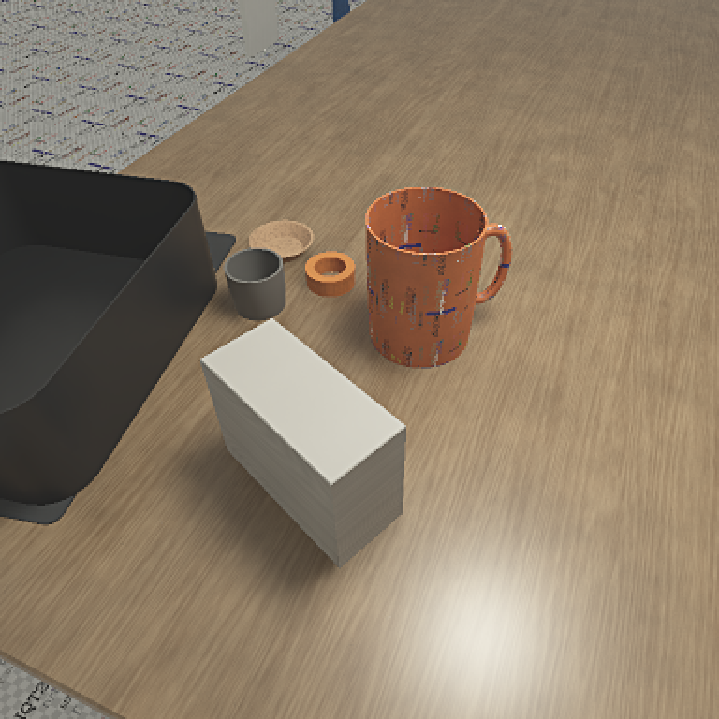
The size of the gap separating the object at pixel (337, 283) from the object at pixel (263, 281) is 25 mm.
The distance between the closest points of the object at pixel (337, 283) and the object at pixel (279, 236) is 17 mm.
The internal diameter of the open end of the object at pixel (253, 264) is 49 mm.
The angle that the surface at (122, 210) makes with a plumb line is 0 deg.
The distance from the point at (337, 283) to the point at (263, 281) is 80 mm.
